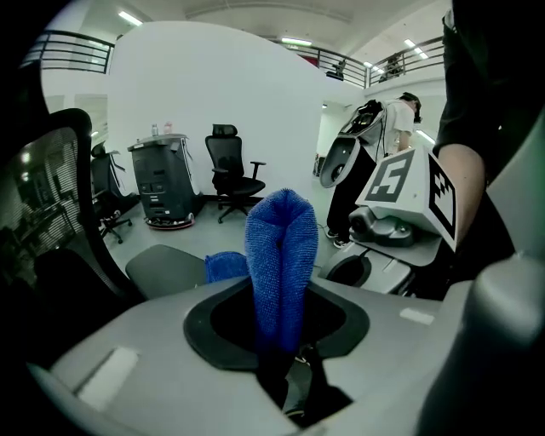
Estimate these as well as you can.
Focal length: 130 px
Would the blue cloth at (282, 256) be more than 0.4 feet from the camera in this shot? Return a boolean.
False

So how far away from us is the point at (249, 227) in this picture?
0.3 feet.

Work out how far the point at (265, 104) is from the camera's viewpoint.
4.4 feet.

